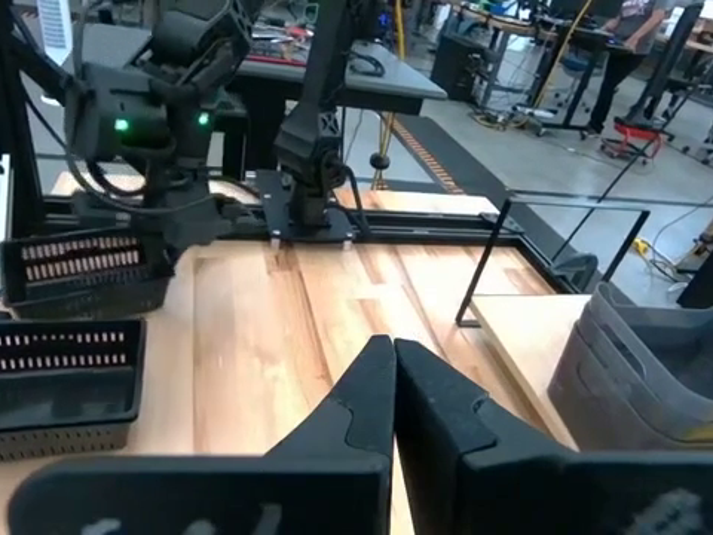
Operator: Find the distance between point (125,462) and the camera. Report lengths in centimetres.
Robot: The camera's distance to point (125,462) comes out to 3.4 centimeters.
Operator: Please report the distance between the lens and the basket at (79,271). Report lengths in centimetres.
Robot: The basket at (79,271) has a depth from the camera of 53.9 centimeters.
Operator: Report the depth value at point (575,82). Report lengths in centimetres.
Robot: The depth at point (575,82) is 461.8 centimeters.
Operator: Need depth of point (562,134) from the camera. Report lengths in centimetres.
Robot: Point (562,134) sits 470.6 centimeters from the camera.
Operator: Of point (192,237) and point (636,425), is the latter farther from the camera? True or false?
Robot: false
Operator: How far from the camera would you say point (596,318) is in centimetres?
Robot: The estimated depth of point (596,318) from the camera is 42.6 centimeters.
